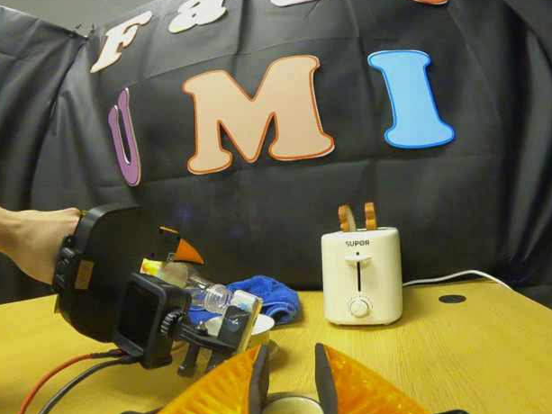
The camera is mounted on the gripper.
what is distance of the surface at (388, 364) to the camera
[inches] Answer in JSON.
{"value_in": 10.5}

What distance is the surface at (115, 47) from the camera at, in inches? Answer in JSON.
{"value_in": 36.9}

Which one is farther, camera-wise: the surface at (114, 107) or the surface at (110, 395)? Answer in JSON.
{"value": "surface at (114, 107)"}

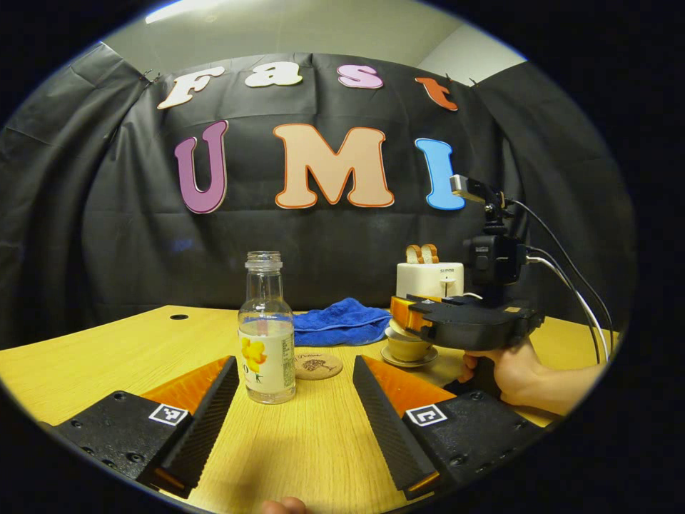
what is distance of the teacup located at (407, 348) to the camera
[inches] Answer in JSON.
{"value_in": 11.6}

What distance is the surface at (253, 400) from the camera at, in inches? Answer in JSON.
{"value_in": 8.2}

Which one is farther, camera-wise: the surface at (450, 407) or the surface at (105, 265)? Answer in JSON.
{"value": "surface at (105, 265)"}

